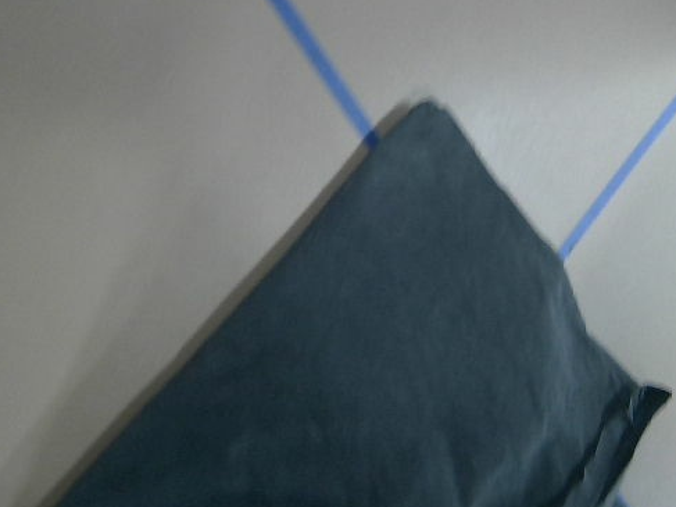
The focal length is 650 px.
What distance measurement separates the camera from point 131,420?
298mm

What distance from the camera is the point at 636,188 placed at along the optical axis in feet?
1.539

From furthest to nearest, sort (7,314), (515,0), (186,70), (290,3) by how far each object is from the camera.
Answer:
(515,0) > (290,3) > (186,70) > (7,314)

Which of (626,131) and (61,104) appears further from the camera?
(626,131)

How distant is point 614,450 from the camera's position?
449mm

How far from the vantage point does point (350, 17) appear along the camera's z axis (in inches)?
13.72

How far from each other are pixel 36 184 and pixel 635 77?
15.96 inches

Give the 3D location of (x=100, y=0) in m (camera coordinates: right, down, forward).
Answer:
(-0.104, -0.111, 0.287)

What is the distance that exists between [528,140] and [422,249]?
4.39 inches

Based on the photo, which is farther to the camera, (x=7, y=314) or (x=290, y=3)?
(x=290, y=3)

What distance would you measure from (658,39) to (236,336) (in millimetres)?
390

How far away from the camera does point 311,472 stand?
33.6 centimetres

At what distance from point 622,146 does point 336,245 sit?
24.6 centimetres

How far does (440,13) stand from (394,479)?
27.0 centimetres

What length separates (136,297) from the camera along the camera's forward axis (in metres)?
0.300

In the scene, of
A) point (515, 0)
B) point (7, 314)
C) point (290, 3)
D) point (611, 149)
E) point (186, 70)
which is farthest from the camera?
point (611, 149)

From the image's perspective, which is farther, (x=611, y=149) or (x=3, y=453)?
(x=611, y=149)

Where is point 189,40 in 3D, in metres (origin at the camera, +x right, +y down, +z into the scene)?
(-0.070, -0.100, 0.307)

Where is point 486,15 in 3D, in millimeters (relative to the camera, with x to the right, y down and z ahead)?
(91, -146, 394)

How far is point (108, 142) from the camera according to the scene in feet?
0.957

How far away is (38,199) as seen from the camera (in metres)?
0.279

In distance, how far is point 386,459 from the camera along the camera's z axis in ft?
1.177

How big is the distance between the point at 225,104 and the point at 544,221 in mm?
227
